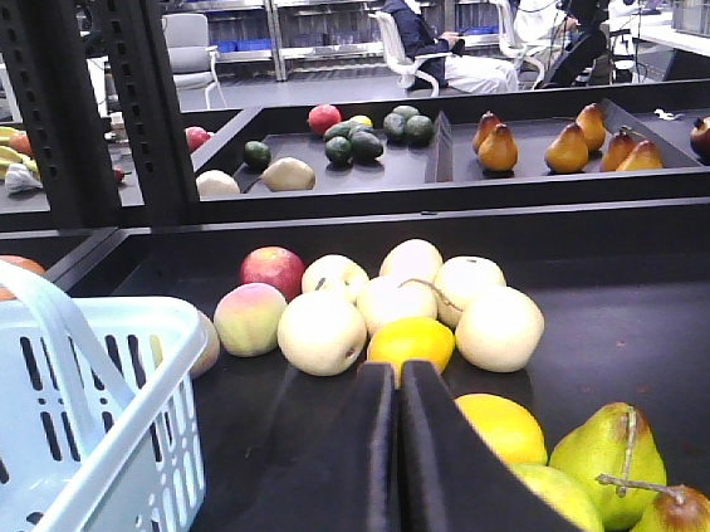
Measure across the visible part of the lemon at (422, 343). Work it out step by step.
Physical size ≈ 8.5 cm
Edge pixels: (367, 360), (453, 335)
Size in the image = √((453 - 367)² + (360 - 335)²) = 90 px
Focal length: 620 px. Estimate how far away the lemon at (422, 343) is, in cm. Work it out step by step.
Depth = focal length × physical size / size in the image = 620 × 8.5 / 90 = 58.6 cm
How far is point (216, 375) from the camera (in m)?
0.626
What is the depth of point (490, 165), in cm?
116.6
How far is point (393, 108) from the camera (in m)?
1.504
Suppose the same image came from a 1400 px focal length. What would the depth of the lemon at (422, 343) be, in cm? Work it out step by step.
Depth = focal length × physical size / size in the image = 1400 × 8.5 / 90 = 132.2 cm
